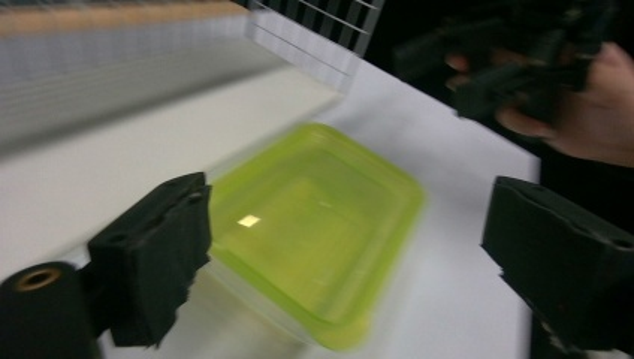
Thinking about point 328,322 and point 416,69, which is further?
point 416,69

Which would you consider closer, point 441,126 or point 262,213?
point 262,213

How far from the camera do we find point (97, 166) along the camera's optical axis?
209 mm

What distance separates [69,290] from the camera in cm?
5.6

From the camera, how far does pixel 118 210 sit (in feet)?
0.631

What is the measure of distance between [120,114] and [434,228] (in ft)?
0.911

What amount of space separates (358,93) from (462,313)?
0.307 metres

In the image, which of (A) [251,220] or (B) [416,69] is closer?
(A) [251,220]

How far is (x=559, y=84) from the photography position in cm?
19.9

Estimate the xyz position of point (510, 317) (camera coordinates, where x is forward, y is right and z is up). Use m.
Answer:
(0.242, 0.146, -0.104)

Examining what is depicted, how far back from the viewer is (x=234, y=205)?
0.763 ft

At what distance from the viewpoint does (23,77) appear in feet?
0.813

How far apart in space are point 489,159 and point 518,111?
0.168 metres

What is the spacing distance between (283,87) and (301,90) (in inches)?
0.83

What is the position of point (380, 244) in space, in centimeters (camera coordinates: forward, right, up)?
(25.4, 5.0, -5.1)

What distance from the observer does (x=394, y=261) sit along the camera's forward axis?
188mm

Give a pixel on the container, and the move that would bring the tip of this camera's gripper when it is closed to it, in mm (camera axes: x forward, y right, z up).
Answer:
(314, 228), offset (133, -11, -29)

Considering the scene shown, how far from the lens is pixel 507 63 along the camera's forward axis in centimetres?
20.3
